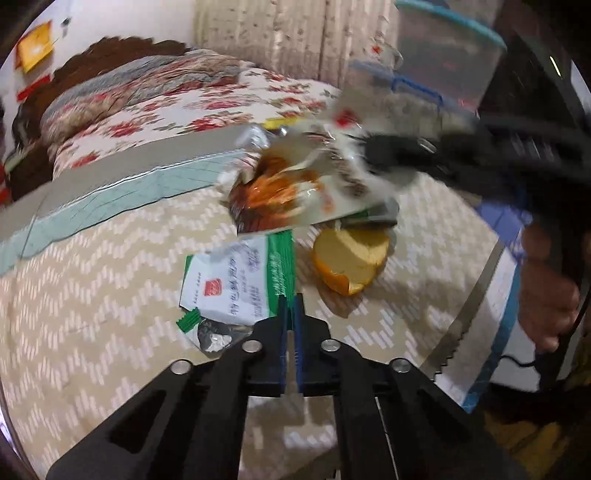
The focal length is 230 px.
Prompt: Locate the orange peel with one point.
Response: (x=349, y=260)

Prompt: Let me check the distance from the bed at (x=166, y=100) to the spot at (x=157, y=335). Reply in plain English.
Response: Measured point to point, the bed at (x=166, y=100) and the spot at (x=157, y=335) are 48.3 in apart.

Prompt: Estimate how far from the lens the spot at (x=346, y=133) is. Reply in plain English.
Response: The z-distance from the camera to the spot at (x=346, y=133) is 4.8 in.

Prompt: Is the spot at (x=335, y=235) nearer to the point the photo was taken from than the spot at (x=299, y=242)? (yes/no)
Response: yes

